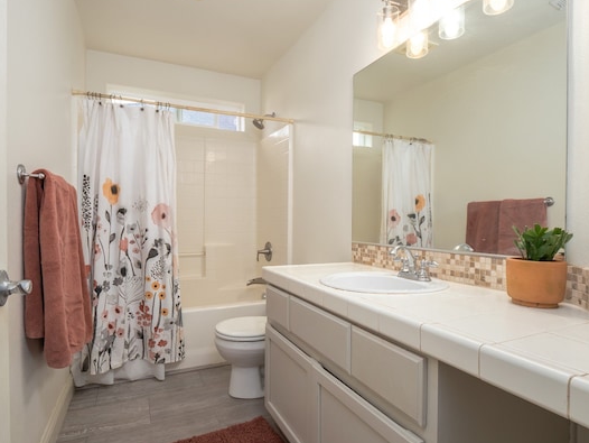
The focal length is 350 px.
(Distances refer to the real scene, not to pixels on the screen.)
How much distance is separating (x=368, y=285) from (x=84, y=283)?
1349mm

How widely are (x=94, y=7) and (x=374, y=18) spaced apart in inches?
73.8

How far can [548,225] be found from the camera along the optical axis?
114cm

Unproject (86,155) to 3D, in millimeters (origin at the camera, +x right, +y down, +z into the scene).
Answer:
(-1378, -438, 2342)

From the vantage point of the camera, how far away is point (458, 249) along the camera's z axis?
1453mm

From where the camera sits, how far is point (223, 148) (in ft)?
11.7

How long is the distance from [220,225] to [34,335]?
2269 mm

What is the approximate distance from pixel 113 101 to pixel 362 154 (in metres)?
1.78

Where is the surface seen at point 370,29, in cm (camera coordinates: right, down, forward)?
(42, -106, 195)

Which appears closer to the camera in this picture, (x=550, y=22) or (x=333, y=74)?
(x=550, y=22)

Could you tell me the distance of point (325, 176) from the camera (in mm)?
2383

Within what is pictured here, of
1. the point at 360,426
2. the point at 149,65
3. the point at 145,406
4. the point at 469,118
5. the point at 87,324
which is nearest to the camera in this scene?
the point at 360,426

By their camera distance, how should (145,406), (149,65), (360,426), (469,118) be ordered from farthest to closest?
(149,65)
(145,406)
(469,118)
(360,426)

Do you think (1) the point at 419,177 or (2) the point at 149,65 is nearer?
(1) the point at 419,177

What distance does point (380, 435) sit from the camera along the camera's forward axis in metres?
0.99

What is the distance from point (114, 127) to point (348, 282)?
193cm

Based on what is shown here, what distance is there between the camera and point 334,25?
2.28m

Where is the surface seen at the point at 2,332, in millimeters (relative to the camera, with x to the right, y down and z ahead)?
(-688, 262, 830)

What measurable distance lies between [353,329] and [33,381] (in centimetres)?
130

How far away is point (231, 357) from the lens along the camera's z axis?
2116mm

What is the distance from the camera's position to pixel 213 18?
251 centimetres

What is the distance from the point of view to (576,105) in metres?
1.07

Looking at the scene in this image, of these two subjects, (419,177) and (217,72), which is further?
(217,72)
